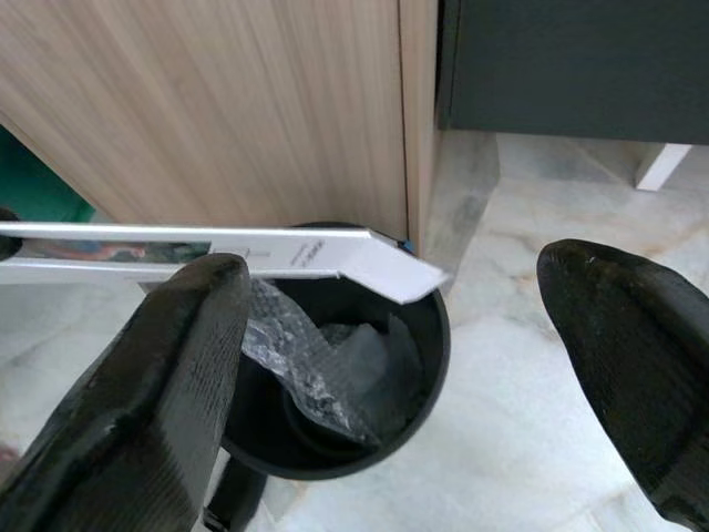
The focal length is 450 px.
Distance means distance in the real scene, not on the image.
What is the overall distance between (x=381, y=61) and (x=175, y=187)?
45.5 centimetres

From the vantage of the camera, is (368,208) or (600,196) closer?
(368,208)

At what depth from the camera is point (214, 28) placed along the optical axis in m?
0.424

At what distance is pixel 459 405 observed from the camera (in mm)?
706

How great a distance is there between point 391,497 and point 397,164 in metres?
0.476

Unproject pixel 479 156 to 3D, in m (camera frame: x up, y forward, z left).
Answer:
(0.207, 0.917, -0.261)

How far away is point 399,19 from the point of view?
1.248 feet

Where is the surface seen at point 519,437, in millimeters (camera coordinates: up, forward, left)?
(-269, 674, -253)

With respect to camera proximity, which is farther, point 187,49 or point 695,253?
point 695,253

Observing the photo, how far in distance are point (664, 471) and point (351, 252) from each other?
259mm

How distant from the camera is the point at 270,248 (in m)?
0.295

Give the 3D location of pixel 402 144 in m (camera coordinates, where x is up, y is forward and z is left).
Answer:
(0.132, 0.522, -0.060)

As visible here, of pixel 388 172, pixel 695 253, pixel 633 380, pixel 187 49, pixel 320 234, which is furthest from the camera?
pixel 695 253

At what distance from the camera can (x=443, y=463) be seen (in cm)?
67.1

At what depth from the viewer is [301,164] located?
0.601 meters

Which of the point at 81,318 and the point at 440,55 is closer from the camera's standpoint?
the point at 440,55

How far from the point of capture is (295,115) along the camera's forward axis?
20.30 inches

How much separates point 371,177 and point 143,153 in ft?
1.113

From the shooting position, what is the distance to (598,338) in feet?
0.263

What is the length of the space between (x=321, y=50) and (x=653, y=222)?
709 millimetres

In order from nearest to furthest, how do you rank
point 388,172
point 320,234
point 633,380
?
point 633,380 < point 320,234 < point 388,172

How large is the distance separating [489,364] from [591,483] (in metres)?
0.211

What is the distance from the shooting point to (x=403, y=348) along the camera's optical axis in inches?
25.97
